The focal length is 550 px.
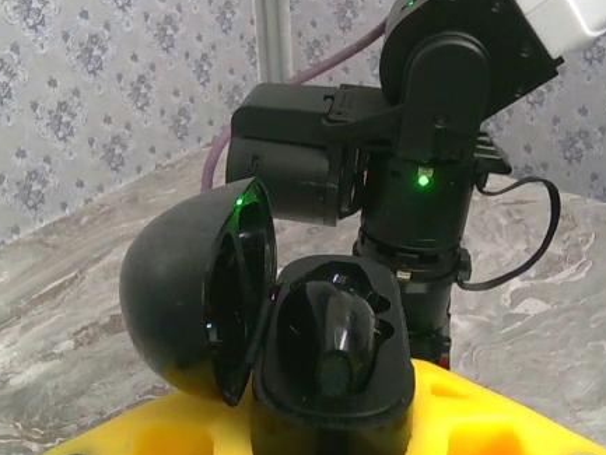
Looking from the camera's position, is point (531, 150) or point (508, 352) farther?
point (531, 150)

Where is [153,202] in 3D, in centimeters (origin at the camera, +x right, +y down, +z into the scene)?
(-18.2, -3.1, 67.0)

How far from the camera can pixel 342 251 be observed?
1.868 feet

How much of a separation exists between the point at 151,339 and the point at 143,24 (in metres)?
0.710

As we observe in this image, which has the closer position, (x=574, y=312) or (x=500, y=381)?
(x=500, y=381)

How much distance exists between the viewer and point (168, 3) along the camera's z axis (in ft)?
2.354

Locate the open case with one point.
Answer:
[326,340]

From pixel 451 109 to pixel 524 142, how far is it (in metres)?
0.571

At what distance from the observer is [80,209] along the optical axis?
662 millimetres

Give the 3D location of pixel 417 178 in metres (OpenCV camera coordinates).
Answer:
(0.053, -0.023, 0.252)

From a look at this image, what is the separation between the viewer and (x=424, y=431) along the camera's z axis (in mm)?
70

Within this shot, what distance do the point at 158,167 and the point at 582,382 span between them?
594 mm

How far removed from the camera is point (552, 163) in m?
0.730

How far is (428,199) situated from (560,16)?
0.094m

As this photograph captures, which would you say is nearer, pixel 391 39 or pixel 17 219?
pixel 391 39

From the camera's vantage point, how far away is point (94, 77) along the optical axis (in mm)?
660

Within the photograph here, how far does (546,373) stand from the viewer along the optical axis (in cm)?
42.7

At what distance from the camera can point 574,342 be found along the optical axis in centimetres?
45.3
